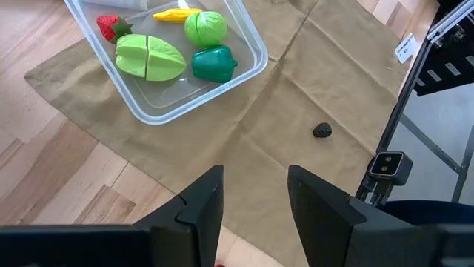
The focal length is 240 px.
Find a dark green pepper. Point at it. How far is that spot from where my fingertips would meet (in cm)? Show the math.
Where the fingertips would meet: pixel (260, 177), depth: about 11.0 cm
Dark green pepper: pixel (215, 64), depth: about 29.5 cm
Ahead = object depth - fingertip depth = 29.5 - 11.0 = 18.5 cm
Right of the fingertips: about -3.9 cm
Down from the fingertips: about -10.7 cm
Straight-line distance = sqrt(ahead^2 + right^2 + down^2) = sqrt(18.5^2 + (-3.9)^2 + (-10.7)^2) = 21.7 cm
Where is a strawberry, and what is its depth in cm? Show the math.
Location: (114, 27)
Edges: (101, 33), (123, 19)
Span in the image = sqrt((123 - 101)^2 + (33 - 19)^2) = 26 px
Physical span: about 3.0 cm
Depth = focal length * physical span / span in the image = 240 * 3.0 / 26 = 27.7 cm
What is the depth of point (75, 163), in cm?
26.6
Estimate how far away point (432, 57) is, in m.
0.616
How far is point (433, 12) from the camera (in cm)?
51.5
